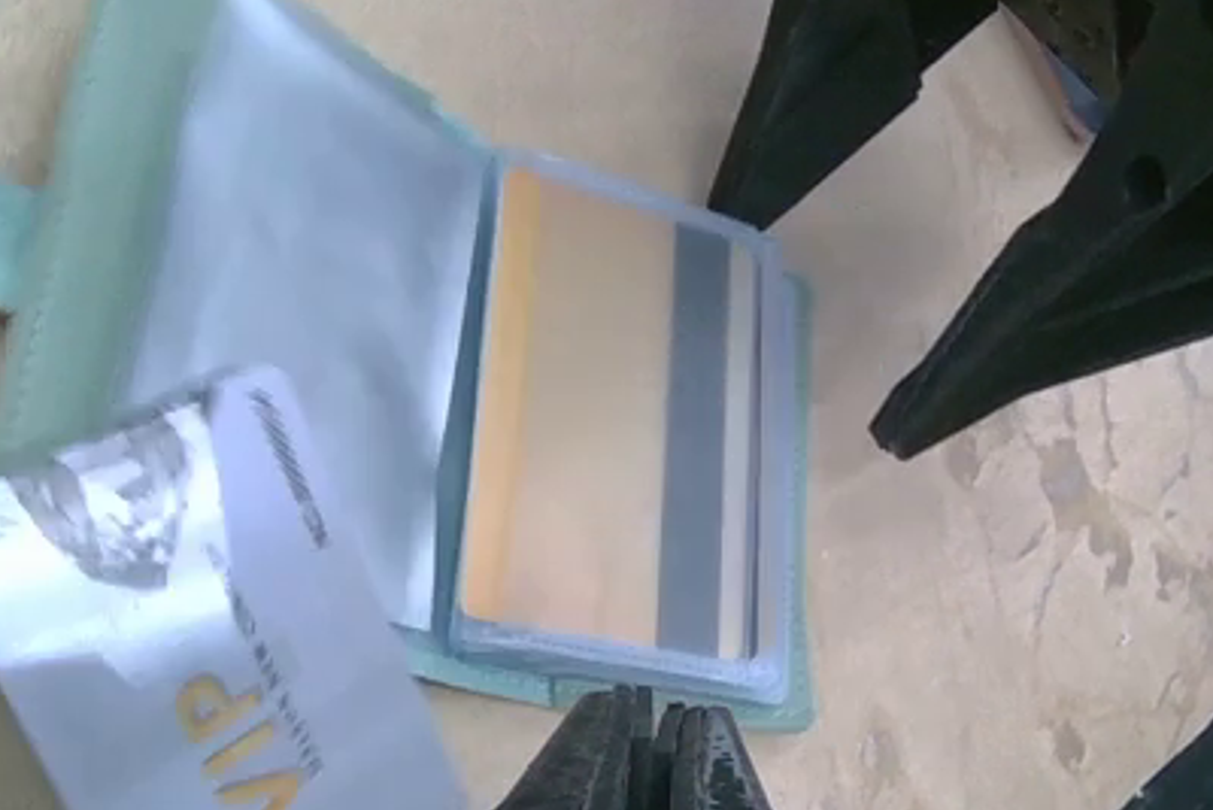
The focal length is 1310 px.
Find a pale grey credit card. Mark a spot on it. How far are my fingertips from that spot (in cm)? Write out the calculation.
Where the fingertips would meet: at (661, 723), depth ~ 14.8 cm
Pale grey credit card: at (150, 568), depth ~ 16.9 cm
Ahead = object depth - fingertip depth = 16.9 - 14.8 = 2.1 cm
Right of the fingertips ~ -6.8 cm
Down from the fingertips ~ -1.6 cm
Distance = sqrt(ahead**2 + right**2 + down**2) = sqrt(2.1**2 + (-6.8)**2 + (-1.6)**2) = 7.3 cm
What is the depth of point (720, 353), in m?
0.253
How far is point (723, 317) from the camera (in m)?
0.256
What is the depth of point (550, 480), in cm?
22.9
